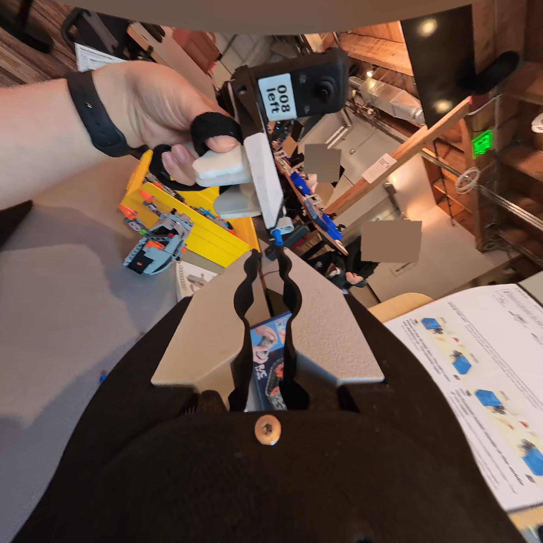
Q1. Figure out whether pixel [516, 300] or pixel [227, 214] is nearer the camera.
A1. pixel [227, 214]

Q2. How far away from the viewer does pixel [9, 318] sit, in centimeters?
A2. 24.0

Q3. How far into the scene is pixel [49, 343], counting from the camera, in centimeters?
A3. 25.3

